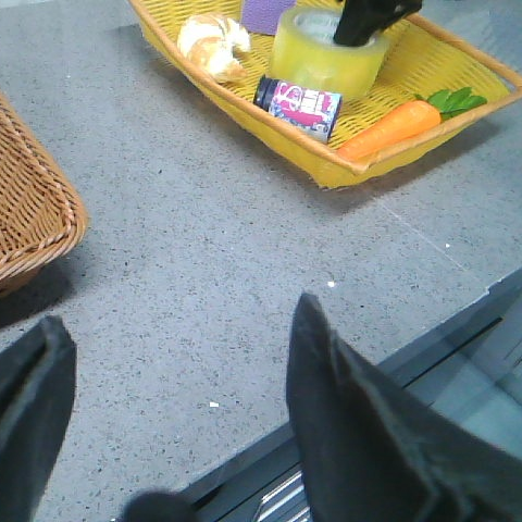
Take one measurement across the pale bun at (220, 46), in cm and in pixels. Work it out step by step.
Real size ≈ 7.3 cm
Opposite edges: (186, 21), (241, 62)
Apparent size = sqrt((241 - 186)^2 + (62 - 21)^2) = 69 px
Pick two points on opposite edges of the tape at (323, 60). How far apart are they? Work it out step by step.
Real size ≈ 10.9 cm
Opposite edges: (276, 33), (381, 66)
Apparent size = sqrt((381 - 276)^2 + (66 - 33)^2) = 110 px
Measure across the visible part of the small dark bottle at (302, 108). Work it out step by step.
Real size ≈ 7.8 cm
Opposite edges: (255, 93), (336, 120)
Apparent size = sqrt((336 - 255)^2 + (120 - 93)^2) = 85 px
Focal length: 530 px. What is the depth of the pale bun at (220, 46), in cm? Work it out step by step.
Distance = focal length * real size / apparent size = 530 * 7.3 / 69 = 56.1 cm
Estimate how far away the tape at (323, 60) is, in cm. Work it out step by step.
Distance = focal length * real size / apparent size = 530 * 10.9 / 110 = 52.5 cm
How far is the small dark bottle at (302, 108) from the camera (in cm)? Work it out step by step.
Distance = focal length * real size / apparent size = 530 * 7.8 / 85 = 48.6 cm
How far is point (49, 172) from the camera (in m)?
0.367
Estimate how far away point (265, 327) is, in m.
0.369
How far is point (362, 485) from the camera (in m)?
0.083
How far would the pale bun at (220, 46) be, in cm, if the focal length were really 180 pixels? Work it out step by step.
Distance = focal length * real size / apparent size = 180 * 7.3 / 69 = 19.0 cm
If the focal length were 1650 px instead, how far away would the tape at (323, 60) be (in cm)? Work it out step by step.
Distance = focal length * real size / apparent size = 1650 * 10.9 / 110 = 163.5 cm
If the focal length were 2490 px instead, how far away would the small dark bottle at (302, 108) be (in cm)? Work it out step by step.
Distance = focal length * real size / apparent size = 2490 * 7.8 / 85 = 228.5 cm
